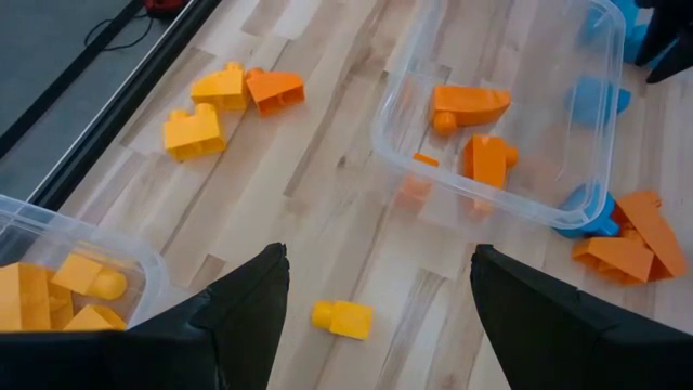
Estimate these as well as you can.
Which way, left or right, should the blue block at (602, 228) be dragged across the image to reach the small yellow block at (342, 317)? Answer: left
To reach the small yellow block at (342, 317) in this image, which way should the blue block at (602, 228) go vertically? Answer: down
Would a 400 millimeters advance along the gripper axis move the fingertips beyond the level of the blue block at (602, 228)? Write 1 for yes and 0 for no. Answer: 1
